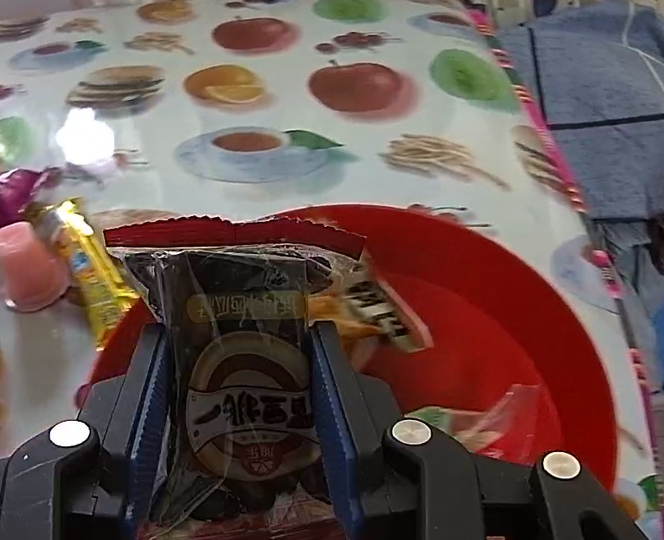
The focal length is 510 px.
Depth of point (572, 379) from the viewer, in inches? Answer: 8.7 in
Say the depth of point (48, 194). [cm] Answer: 32.4 cm
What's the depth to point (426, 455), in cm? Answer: 8.0 cm
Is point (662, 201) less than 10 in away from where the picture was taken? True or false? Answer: false
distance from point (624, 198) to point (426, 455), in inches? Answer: 20.7 in
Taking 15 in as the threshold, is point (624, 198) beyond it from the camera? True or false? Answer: true
